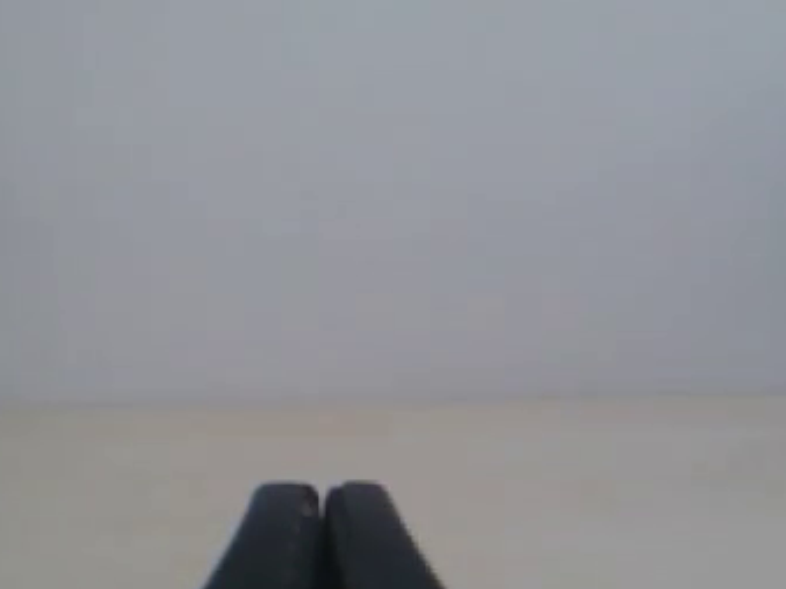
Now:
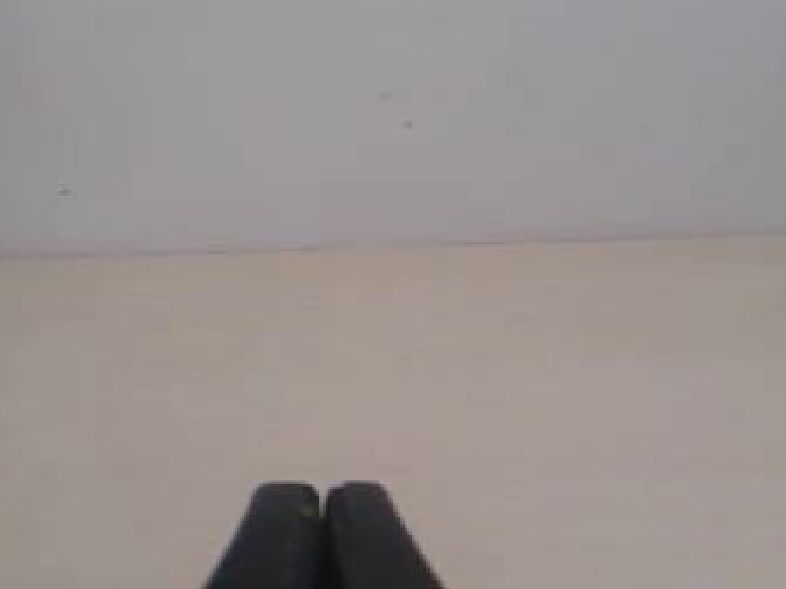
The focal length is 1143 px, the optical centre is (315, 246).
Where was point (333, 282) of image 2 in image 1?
[299, 435]
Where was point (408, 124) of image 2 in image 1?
[374, 279]
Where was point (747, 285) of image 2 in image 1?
[706, 445]
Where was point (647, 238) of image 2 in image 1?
[608, 395]
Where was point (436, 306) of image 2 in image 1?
[400, 461]
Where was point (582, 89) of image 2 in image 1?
[543, 250]
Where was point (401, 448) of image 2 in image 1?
out of view
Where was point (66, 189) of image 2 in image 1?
[35, 337]
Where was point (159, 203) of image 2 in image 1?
[127, 352]
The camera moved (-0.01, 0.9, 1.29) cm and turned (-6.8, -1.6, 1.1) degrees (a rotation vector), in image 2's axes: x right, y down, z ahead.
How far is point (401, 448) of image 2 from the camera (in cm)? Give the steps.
Same point in image 1: out of view, so can't triangulate
Depth by eye: about 51.6 cm
